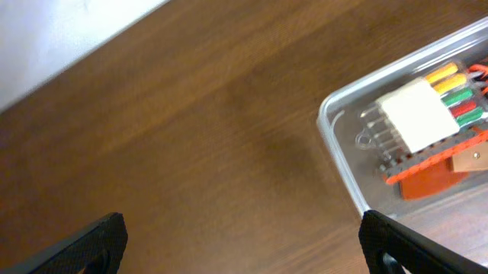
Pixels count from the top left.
What's the spacing between the jaw tips and the container at pixel 380,195?
A. 0.097 m B. 0.275 m C. 0.058 m D. 0.164 m
=> B. 0.275 m
